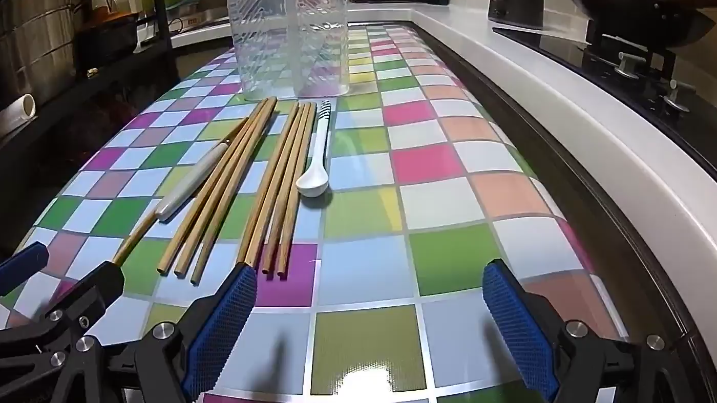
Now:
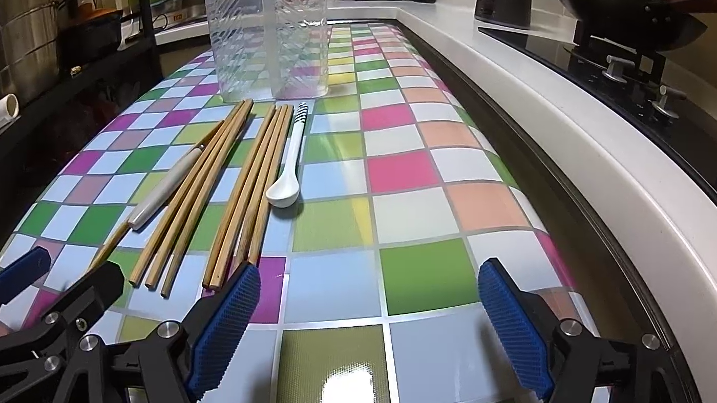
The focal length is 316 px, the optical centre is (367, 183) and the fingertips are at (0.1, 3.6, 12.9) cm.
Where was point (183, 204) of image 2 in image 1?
[211, 196]
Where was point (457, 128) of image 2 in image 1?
[477, 123]
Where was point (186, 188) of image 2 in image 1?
[214, 181]
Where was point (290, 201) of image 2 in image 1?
[319, 190]
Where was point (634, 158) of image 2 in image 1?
[647, 148]
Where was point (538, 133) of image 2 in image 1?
[554, 127]
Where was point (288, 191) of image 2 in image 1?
[317, 181]
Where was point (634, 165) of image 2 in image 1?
[647, 154]
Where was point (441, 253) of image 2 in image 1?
[468, 237]
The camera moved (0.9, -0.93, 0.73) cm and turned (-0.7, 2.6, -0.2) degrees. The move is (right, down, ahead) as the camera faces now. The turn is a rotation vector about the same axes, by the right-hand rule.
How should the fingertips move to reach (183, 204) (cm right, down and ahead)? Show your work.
Match in image 1: (211, 196)
Lens distortion: too large to triangulate
Estimated depth ≈ 19.6 cm
Right of the camera ≈ -13.1 cm
Down from the camera ≈ 1.5 cm
From the fingertips = (right, down, depth) - fingertips = (-13.1, 1.5, 19.6) - (0.1, 3.6, 12.9) = (-13.2, -2.1, 6.7) cm
Would the fingertips close on that exact spot? no
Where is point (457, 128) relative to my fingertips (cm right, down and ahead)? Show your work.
Match in image 1: (477, 123)
Lens distortion: small
Without the rotation = (477, 123) rotated by (0.7, -2.6, 0.2) degrees = (462, 120)
Disparity in y = 120 - 128 = -8 px, too small to triangulate
Estimated depth ≈ 28.1 cm
Right of the camera ≈ 8.3 cm
Down from the camera ≈ -5.1 cm
From the fingertips = (right, down, depth) - fingertips = (8.3, -5.1, 28.1) - (0.1, 3.6, 12.9) = (8.2, -8.7, 15.2) cm
Would the fingertips close on that exact spot? no
